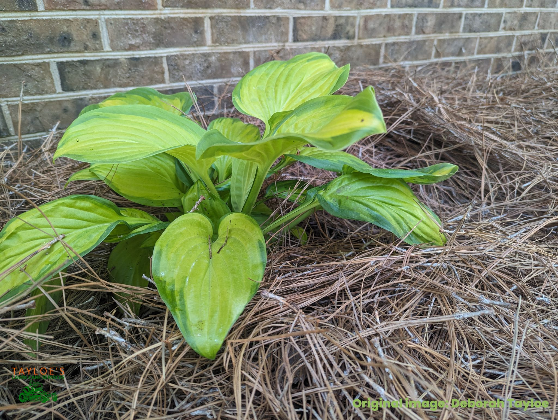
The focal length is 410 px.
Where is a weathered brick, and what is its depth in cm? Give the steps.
Position in the image: (111, 72)
Edge pixels: (61, 76), (163, 70)
Span in the image = sqrt((163 - 61)^2 + (76 - 70)^2) = 102 px
True span ≈ 20.3 cm
Distance from the camera = focal length * true span / span in the image = 410 * 20.3 / 102 = 81.6 cm
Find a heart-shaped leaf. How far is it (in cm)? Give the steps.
Position in the image: (208, 274)
Edge pixels: (194, 349), (223, 217)
Span in the image = sqrt((223 - 194)^2 + (349 - 217)^2) = 135 px
True span ≈ 13.6 cm
Distance from the camera = focal length * true span / span in the image = 410 * 13.6 / 135 = 41.3 cm
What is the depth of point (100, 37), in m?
0.78
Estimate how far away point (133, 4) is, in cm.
77.3
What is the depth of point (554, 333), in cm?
45.6
